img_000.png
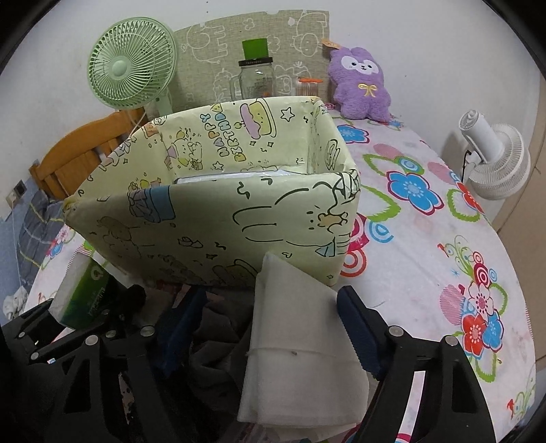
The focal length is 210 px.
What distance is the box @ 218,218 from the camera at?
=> 9.2 cm or so.
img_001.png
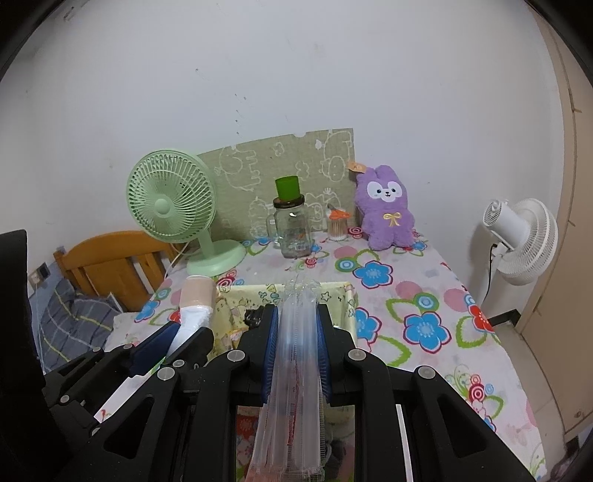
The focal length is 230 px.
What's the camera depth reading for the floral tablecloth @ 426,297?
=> About 35.7 cm from the camera.
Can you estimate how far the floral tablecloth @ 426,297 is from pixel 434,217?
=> roughly 38.6 cm
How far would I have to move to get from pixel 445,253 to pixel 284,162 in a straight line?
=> They're about 61.9 cm apart.
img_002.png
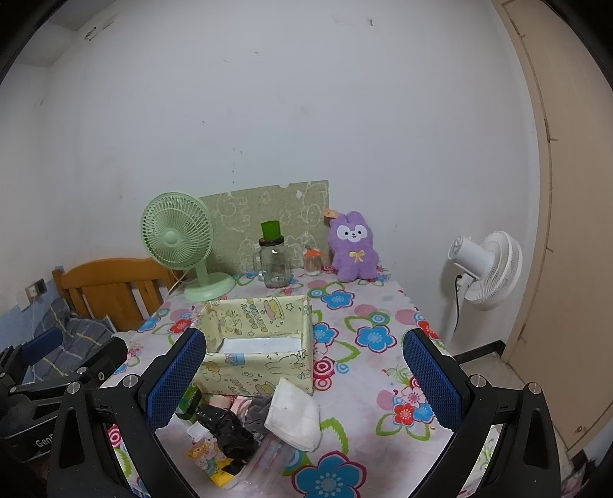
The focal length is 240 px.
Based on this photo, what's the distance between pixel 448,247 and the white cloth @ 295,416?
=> Roughly 83.1 cm.
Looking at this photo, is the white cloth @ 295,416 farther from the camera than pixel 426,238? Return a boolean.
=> false
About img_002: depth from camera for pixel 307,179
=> About 70.8 cm.
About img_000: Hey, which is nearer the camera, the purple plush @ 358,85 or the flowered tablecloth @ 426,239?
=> The flowered tablecloth is in front.
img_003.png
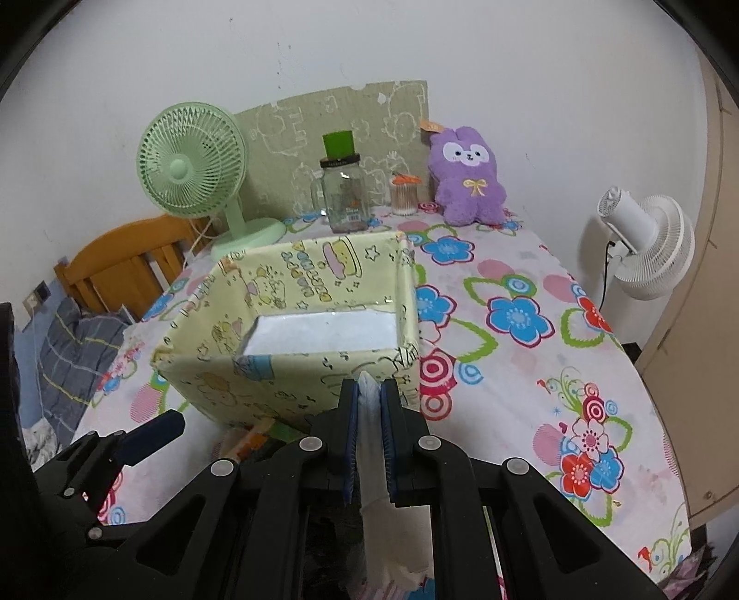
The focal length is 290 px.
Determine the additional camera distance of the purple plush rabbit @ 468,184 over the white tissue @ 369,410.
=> That's about 33.2 cm.
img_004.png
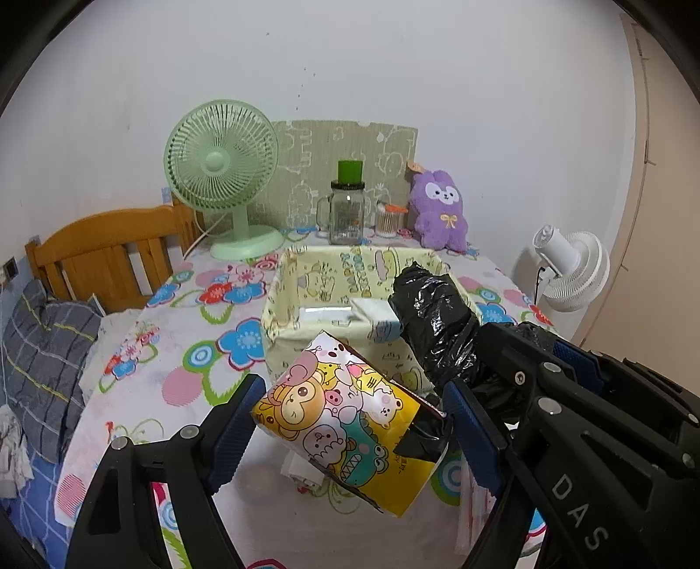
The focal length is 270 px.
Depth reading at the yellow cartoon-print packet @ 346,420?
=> Close to 9.3 cm.
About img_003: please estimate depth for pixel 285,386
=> It's about 16.8 cm away.
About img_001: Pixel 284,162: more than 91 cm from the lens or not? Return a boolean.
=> false
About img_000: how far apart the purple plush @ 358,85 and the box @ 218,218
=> My estimate is 44.3 cm.
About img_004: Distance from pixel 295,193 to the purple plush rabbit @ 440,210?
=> Looks like 35.8 cm.
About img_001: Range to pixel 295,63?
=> Depth: 43.1 cm.
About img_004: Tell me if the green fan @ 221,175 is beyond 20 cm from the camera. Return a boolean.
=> true
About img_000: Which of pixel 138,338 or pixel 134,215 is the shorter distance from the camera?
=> Closer: pixel 138,338
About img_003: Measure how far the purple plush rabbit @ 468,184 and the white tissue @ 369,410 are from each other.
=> 46.3 cm
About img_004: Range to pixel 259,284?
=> Depth: 43.7 cm.
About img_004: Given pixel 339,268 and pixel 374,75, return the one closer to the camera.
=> I'd say pixel 339,268.
